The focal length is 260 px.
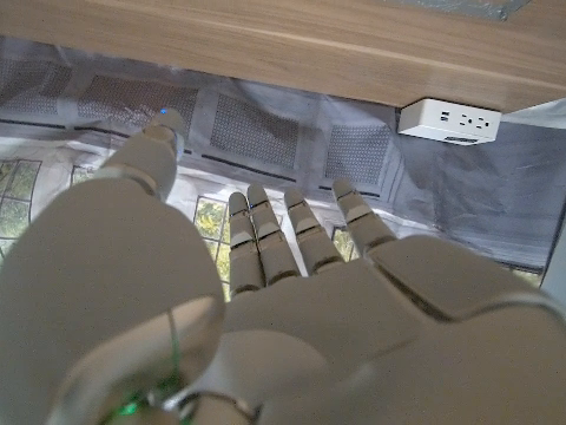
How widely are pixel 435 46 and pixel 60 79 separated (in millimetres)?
611

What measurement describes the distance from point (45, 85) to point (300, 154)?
49.8 cm

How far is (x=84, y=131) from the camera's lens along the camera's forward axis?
437mm

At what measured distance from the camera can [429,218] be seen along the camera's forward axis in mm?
535

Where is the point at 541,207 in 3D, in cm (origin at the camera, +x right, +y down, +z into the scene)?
(47.0, -0.8, 55.4)

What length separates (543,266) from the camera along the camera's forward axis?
0.56 meters

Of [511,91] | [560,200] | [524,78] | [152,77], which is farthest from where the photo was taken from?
[560,200]

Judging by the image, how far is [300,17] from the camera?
0.32 metres

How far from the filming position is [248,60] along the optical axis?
1.433 ft

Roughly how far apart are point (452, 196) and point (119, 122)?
64.2 cm

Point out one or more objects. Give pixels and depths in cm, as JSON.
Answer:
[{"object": "white power strip", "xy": [448, 121], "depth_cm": 49.9}]

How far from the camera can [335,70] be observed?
17.14 inches

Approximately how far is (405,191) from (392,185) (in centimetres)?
2.4

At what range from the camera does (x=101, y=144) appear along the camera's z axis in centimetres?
43.6

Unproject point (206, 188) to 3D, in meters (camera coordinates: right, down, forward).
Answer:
(-0.143, -0.041, 0.471)

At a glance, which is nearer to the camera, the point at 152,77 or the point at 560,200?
the point at 152,77

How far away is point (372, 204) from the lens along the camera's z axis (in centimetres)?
57.1

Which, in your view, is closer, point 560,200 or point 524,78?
point 524,78
